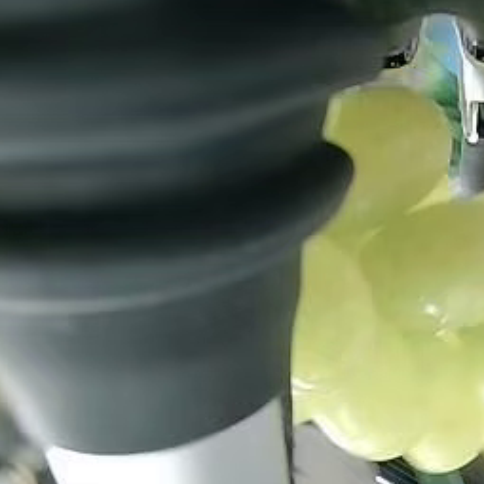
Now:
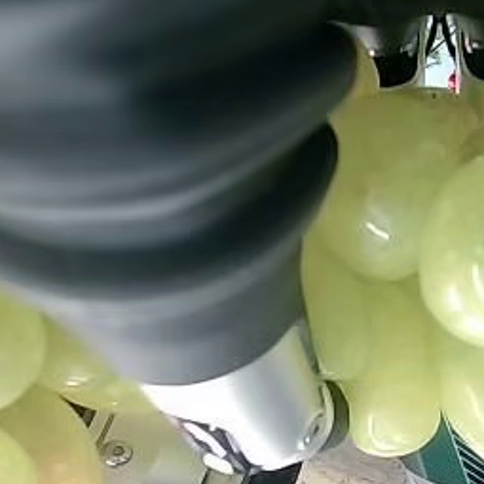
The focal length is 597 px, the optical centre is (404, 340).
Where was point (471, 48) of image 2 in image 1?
on the gripper
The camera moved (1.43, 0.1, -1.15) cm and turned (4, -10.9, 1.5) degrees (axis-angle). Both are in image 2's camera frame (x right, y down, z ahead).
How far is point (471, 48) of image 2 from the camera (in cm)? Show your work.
Same point in image 1: it moves with the camera, so can't triangulate
Depth ≈ 12.6 cm
